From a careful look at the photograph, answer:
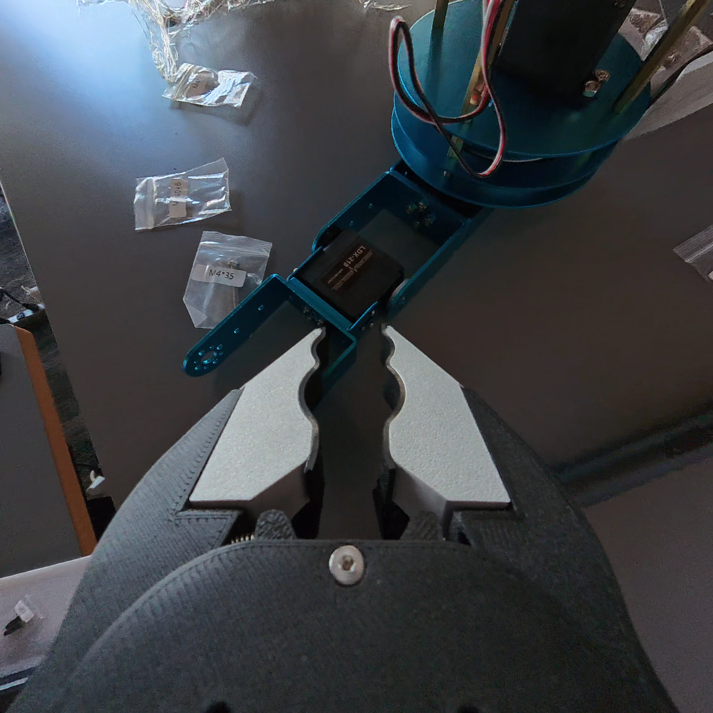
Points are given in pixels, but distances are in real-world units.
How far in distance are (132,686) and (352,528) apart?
0.354ft

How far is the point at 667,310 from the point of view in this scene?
169 mm

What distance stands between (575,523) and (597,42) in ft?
0.591

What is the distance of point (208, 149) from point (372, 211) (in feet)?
0.421

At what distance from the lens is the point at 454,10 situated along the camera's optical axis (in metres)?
0.159

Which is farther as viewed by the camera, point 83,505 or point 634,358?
point 83,505

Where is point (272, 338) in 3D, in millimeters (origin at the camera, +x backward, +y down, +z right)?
(-165, -10, -47)

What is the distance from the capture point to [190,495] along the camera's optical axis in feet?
0.214

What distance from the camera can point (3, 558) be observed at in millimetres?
433

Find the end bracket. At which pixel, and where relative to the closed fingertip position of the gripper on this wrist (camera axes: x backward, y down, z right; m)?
(339, 362), offset (0.014, 0.017, -0.007)

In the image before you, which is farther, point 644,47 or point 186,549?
point 644,47

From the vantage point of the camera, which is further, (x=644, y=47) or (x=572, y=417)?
(x=644, y=47)

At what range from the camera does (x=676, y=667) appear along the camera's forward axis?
0.394 ft

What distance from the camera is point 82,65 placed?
9.24 inches

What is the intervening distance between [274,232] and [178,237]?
0.196 feet

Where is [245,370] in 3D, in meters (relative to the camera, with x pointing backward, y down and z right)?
(-0.160, 0.008, -0.059)

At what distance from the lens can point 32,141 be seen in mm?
211

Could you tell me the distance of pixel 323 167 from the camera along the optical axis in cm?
20.2
